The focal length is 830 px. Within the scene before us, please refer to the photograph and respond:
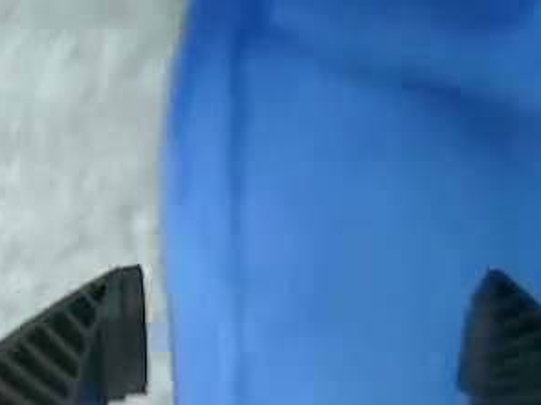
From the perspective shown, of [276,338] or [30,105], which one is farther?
[276,338]

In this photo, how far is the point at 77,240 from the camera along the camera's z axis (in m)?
0.199

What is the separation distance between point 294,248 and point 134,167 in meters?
0.043

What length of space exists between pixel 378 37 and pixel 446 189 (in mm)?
40

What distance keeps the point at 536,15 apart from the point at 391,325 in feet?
0.265

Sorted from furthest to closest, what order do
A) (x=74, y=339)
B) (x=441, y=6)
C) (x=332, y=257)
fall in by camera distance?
1. (x=332, y=257)
2. (x=441, y=6)
3. (x=74, y=339)

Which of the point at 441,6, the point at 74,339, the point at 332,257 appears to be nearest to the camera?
the point at 74,339

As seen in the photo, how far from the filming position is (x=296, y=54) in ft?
0.617

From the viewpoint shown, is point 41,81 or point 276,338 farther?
point 276,338

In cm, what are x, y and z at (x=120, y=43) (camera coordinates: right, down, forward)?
(-3.4, -3.7, 18.6)

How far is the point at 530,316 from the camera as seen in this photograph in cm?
12.0

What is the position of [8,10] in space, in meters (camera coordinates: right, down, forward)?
(-0.060, -0.044, 0.182)

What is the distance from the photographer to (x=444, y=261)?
0.674 ft

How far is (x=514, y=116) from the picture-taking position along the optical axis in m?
0.195

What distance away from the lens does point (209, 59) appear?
185 millimetres

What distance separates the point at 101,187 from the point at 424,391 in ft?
0.315

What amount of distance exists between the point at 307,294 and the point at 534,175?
0.198ft

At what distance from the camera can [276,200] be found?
0.654ft

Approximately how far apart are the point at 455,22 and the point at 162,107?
0.068 m

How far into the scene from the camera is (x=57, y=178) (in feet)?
0.636

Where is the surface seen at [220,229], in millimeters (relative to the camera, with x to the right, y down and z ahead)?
(-12, 7, 199)

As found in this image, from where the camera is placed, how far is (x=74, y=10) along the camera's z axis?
0.183 meters
